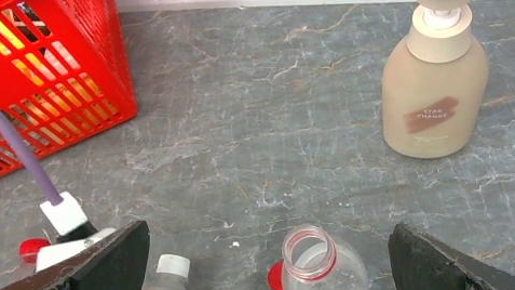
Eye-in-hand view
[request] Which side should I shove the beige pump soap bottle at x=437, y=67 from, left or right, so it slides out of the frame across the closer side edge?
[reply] Left
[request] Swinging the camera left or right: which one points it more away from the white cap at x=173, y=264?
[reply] Right
